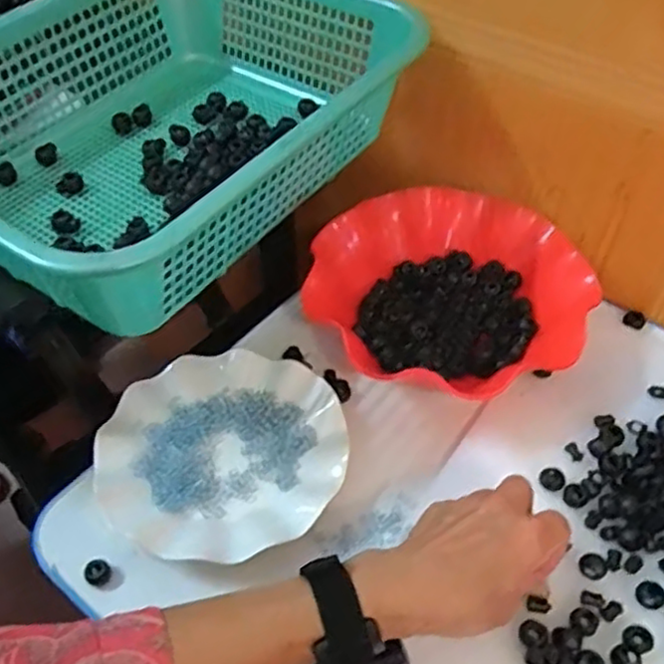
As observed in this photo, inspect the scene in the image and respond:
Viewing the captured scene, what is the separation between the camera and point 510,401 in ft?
1.826

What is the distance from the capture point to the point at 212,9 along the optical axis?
0.705 m

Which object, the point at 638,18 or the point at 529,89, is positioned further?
the point at 529,89

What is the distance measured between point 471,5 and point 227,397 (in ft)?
1.226

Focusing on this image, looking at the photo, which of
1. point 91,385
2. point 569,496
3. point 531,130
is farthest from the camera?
point 91,385

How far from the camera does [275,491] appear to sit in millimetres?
499

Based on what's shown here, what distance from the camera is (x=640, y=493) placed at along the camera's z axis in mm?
486

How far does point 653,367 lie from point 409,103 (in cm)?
31.9

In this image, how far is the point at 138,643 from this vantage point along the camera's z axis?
1.062 feet

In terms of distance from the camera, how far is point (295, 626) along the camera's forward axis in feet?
1.126

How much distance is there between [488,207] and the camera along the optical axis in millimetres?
646

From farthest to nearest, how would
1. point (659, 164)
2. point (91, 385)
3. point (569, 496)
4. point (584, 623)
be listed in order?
point (91, 385) > point (659, 164) > point (569, 496) > point (584, 623)

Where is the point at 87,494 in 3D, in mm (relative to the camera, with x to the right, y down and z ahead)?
(-181, 121, 497)

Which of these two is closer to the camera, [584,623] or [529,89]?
[584,623]

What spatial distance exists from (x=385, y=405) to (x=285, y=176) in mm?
197

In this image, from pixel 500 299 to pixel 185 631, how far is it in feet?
1.340

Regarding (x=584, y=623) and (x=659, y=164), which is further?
(x=659, y=164)

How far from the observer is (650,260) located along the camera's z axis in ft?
1.943

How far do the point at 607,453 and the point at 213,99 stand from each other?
1.504ft

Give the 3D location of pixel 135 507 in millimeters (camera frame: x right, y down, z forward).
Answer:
(-141, 126, 483)

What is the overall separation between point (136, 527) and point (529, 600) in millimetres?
268

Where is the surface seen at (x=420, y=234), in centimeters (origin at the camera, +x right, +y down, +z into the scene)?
(8.2, -8.9, 66.7)

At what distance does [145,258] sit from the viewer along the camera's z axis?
395mm
